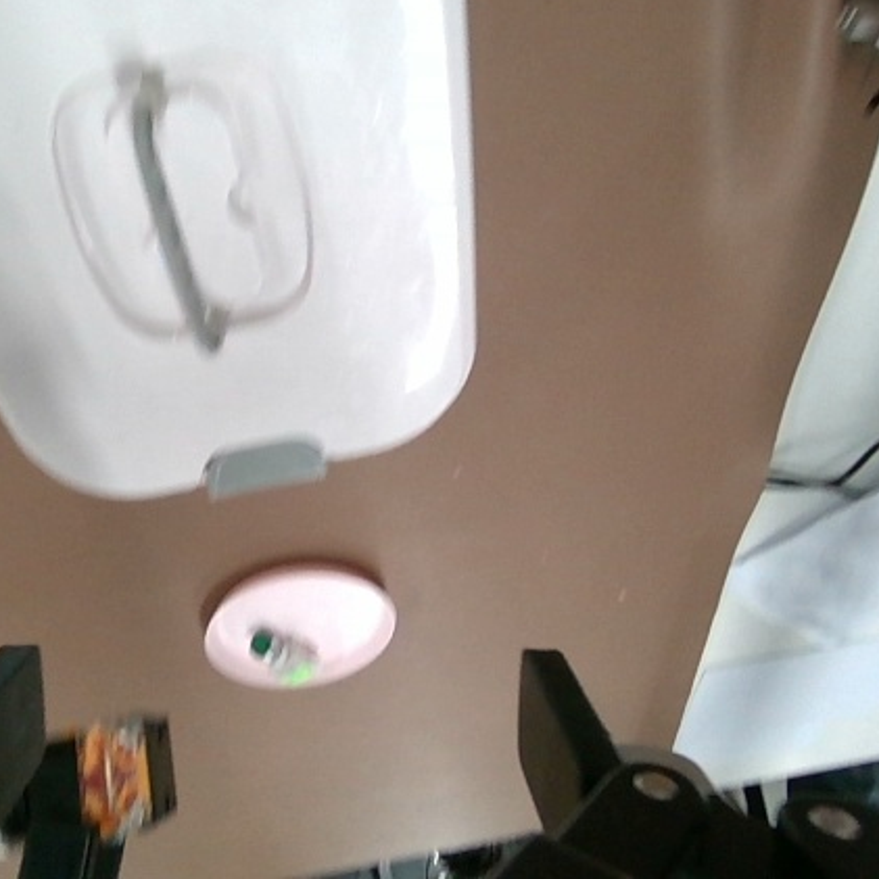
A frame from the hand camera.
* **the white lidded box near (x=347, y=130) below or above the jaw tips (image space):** above
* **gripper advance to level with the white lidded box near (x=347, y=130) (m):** 0.176
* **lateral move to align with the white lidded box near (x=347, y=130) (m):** right by 0.016
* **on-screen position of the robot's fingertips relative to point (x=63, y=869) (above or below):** above
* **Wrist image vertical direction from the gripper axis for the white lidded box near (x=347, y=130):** up
